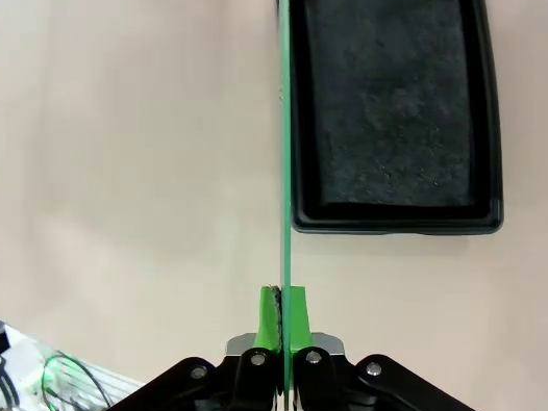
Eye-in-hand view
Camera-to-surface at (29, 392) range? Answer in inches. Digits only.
25.8
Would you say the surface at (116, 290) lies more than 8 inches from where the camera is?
yes
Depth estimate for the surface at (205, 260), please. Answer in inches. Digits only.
12.6
